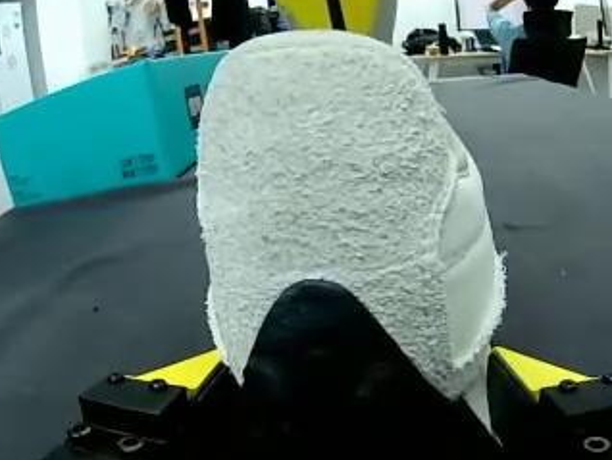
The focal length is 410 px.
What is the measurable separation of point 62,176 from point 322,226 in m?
0.513

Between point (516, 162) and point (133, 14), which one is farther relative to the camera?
point (133, 14)

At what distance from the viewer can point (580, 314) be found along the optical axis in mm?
140

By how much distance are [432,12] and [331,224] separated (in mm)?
3234

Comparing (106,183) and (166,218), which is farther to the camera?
(106,183)

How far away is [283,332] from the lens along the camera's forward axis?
70 millimetres

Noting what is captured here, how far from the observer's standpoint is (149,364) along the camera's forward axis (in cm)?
16.9

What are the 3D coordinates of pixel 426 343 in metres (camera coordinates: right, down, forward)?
(0.022, 0.021, 0.071)

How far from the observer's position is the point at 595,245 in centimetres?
18.1

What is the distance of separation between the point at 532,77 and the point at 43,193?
1.009 meters

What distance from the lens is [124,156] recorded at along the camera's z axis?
43.9 centimetres

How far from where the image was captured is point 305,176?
71 millimetres

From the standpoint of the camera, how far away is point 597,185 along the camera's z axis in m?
0.244

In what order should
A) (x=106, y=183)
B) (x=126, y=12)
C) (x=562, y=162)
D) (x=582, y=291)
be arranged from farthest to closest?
(x=126, y=12) → (x=106, y=183) → (x=562, y=162) → (x=582, y=291)

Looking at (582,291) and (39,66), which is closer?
(582,291)

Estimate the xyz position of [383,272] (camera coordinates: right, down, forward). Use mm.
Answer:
(14, 8, 71)

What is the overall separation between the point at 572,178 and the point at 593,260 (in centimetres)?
12.8

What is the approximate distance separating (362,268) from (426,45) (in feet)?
9.600

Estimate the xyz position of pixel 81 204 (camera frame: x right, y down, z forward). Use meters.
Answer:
(-0.270, -0.025, 0.434)

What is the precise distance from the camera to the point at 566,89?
637mm

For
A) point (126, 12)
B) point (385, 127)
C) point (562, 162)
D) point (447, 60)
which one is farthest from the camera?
point (126, 12)

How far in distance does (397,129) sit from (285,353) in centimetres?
4.4

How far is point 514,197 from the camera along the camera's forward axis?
25.7 centimetres
